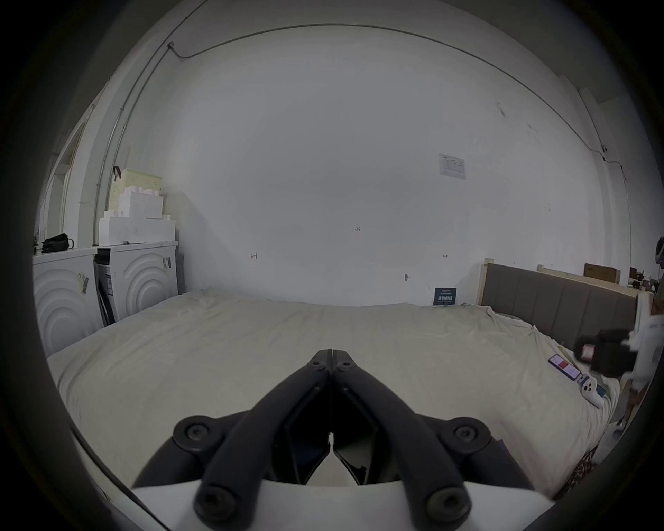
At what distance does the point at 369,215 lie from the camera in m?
1.142

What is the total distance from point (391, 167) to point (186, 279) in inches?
65.37

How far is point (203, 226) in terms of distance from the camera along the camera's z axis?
3.883 feet

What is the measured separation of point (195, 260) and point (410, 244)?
1.497m

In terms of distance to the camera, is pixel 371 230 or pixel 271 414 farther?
pixel 371 230

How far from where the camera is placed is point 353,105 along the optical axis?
1.045 meters

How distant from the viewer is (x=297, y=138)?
1092mm

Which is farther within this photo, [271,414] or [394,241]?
[394,241]

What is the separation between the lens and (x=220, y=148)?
1.107 metres

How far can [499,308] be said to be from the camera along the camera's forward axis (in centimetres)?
87.8

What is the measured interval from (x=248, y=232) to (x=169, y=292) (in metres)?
0.698

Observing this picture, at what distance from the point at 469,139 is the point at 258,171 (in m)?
1.558

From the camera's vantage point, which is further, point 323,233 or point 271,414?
point 323,233

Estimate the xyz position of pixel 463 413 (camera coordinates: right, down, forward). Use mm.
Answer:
(312, 351, 306)

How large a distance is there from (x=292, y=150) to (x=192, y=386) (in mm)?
1293

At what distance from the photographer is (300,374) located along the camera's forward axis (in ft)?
0.274

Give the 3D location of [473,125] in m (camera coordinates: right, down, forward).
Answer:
(1.121, -1.117, 1.012)

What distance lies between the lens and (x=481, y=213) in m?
1.105

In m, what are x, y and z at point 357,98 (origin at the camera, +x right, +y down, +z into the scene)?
(0.174, -1.171, 1.036)

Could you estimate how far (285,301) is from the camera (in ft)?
3.671

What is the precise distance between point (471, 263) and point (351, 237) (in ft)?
2.864
